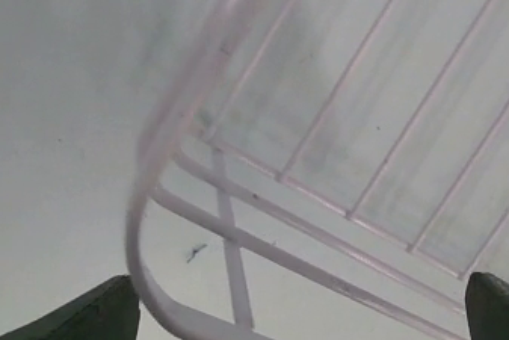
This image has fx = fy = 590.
Q: Is the dish rack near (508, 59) inside 30 centimetres of the manipulator's finger tips? (yes/no)
A: yes
